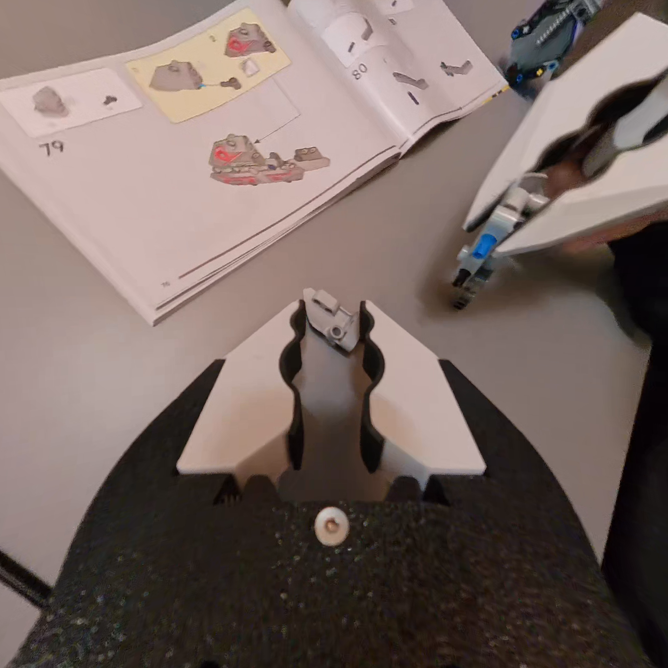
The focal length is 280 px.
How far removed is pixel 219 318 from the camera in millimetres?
141

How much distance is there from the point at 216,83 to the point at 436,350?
0.681 ft

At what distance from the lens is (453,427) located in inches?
2.86

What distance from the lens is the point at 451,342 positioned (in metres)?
0.19

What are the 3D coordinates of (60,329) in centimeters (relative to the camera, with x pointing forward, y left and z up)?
(11.8, 11.5, 0.2)

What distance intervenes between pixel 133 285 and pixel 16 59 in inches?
4.93

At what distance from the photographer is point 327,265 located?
16.8cm

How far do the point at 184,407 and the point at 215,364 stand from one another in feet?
0.06

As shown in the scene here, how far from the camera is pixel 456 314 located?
19.5 centimetres

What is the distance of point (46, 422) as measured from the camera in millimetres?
110

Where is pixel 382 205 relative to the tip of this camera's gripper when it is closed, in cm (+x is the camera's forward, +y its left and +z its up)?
(4.0, -3.3, 7.4)

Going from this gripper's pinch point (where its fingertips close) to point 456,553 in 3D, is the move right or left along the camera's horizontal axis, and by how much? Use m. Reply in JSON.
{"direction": "right", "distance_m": 0.020}

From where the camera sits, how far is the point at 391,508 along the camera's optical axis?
53mm

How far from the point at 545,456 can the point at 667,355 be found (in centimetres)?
19.2

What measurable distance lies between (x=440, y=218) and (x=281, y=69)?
0.14m

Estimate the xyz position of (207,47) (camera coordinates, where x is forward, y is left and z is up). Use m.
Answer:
(0.165, 0.074, 0.168)

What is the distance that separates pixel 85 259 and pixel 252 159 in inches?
3.95

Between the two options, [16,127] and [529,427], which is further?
[529,427]

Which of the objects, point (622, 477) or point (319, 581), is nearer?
point (319, 581)

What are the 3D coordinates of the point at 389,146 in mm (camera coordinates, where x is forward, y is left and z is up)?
(190, -38, 127)

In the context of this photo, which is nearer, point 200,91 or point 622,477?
point 200,91

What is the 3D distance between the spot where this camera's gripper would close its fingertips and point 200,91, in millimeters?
146

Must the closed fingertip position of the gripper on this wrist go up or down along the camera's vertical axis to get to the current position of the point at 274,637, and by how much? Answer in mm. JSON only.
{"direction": "down", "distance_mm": 56}

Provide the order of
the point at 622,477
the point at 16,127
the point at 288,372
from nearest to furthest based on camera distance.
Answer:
the point at 288,372
the point at 16,127
the point at 622,477

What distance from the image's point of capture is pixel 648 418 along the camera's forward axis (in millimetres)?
236

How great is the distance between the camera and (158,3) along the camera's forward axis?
0.548ft

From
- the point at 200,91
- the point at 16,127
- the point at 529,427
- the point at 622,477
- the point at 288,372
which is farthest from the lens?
the point at 622,477
